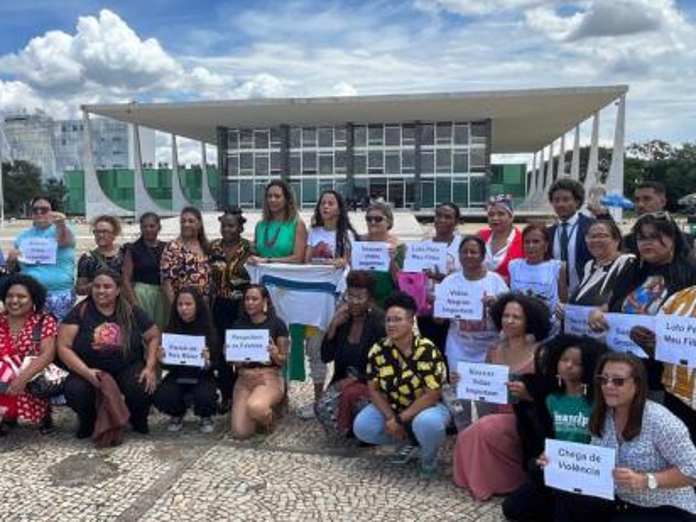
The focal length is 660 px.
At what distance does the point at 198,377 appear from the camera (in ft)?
17.1

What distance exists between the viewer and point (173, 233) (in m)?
30.8

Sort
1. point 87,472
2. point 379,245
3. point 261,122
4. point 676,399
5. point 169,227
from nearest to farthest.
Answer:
point 676,399
point 87,472
point 379,245
point 169,227
point 261,122

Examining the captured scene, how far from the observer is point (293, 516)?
3750 millimetres

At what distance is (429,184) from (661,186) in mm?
35778

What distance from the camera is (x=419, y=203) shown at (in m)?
40.8

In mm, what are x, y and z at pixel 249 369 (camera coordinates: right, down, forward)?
(-791, 863, 5205)

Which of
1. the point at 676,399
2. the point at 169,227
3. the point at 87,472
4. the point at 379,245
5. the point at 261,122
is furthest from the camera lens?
the point at 261,122

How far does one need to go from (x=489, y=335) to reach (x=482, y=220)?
35742 mm

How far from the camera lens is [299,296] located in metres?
5.83

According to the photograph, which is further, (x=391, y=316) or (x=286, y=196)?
(x=286, y=196)

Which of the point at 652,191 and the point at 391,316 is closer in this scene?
the point at 391,316

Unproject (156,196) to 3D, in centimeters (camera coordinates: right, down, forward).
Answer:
(-1392, -466, 4711)

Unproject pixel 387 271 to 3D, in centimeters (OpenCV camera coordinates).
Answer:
(33, 8, 549)

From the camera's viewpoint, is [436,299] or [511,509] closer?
[511,509]

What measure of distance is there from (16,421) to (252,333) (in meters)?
2.01

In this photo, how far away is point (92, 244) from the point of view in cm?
2423

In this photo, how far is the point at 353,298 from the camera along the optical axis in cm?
506

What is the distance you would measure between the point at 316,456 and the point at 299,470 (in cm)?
29

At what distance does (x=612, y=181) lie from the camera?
38365 mm

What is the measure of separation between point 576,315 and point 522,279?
0.69 m

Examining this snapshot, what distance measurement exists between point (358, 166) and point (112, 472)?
38013mm

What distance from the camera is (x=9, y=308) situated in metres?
4.95
